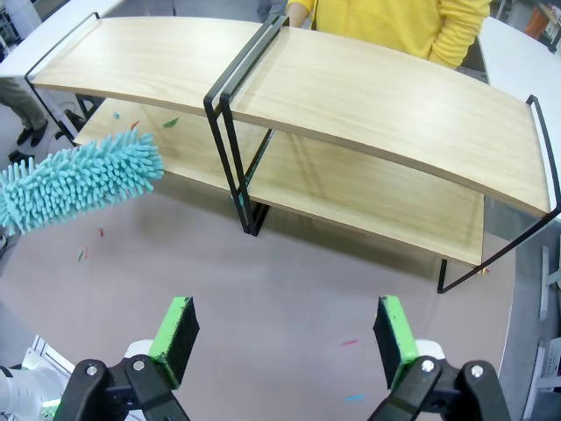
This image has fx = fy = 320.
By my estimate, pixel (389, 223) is 0.46 metres from the camera.
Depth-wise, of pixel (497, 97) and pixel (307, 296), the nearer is pixel (497, 97).
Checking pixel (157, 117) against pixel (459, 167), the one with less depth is pixel (459, 167).
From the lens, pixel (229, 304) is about 0.58 metres away.
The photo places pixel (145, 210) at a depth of 0.67 metres.
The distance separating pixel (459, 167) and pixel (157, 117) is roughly 0.54 metres.
